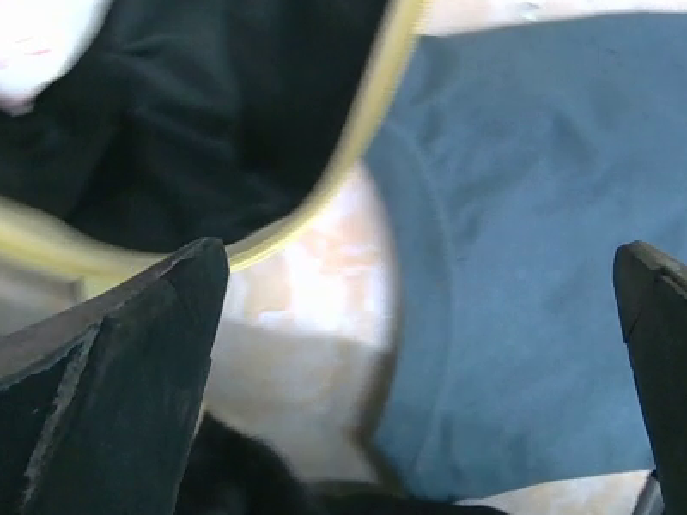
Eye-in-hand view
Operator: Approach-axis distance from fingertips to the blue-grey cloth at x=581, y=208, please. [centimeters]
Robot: 12
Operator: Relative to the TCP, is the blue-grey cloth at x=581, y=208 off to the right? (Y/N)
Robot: Y
